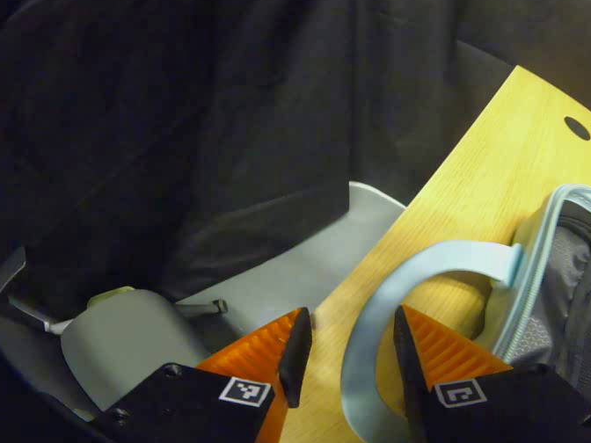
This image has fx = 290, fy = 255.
Checking the spot at pixel x=457, y=264 against the spot at pixel x=575, y=113, the farther from the camera turns out to be the spot at pixel x=575, y=113.
The distance of the spot at pixel x=341, y=253 from the spot at pixel x=182, y=101 is about 0.657 m.
The photo places the spot at pixel x=334, y=135 at a depth of 0.669 m.
Measured from the camera, the spot at pixel x=353, y=348 is 0.147 m away.
In the real scene, the spot at pixel x=353, y=348 and the spot at pixel x=331, y=75 are separated by 0.573 m, point to point.
